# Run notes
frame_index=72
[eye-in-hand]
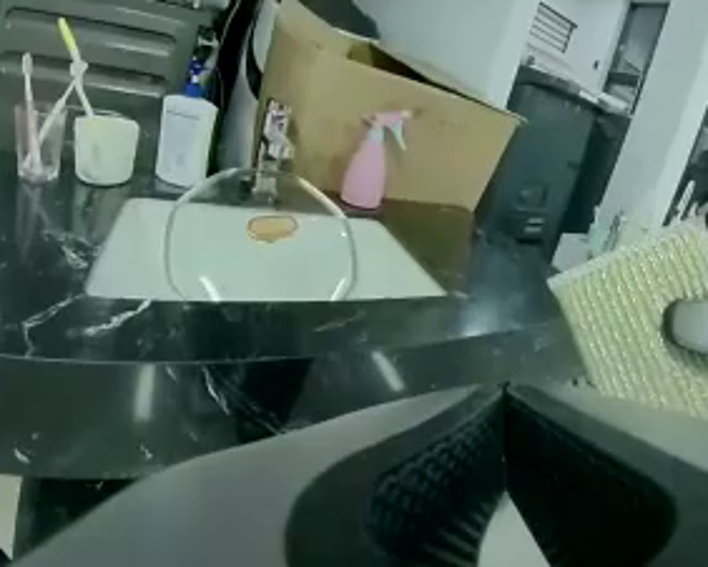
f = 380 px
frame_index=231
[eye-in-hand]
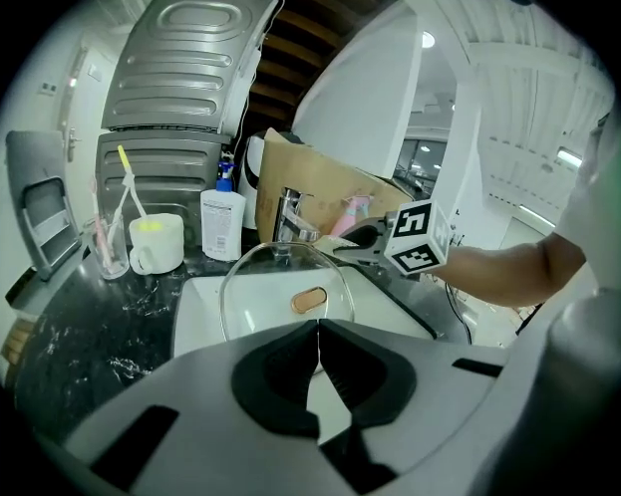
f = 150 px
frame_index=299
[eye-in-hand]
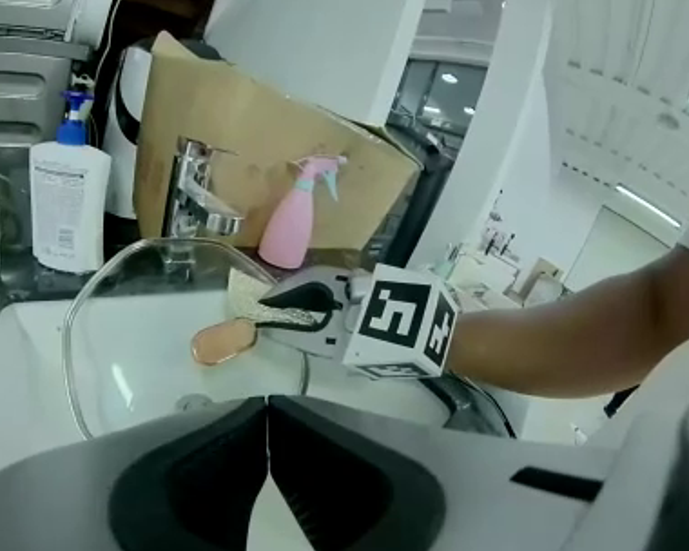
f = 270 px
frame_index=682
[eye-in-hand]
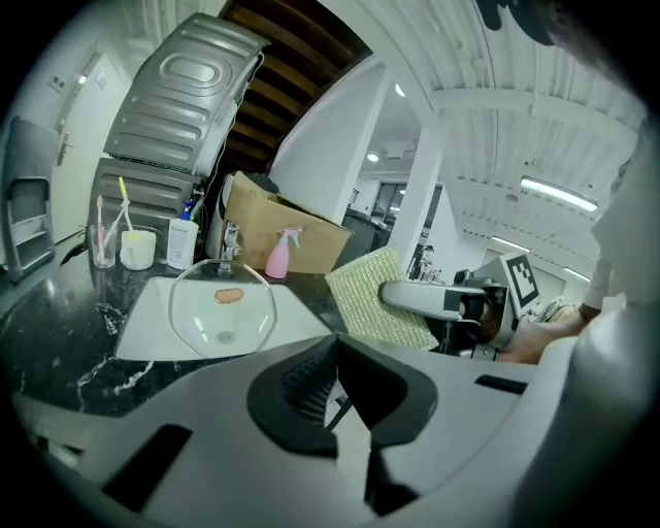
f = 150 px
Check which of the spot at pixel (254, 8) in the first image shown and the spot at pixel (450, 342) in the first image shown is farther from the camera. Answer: The spot at pixel (254, 8) in the first image shown is the more distant one.
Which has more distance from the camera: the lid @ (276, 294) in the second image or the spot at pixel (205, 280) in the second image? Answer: The lid @ (276, 294) in the second image is farther.
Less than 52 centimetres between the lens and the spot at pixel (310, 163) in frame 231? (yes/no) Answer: yes
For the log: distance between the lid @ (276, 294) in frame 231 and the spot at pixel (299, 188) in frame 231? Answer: approx 28.2 centimetres
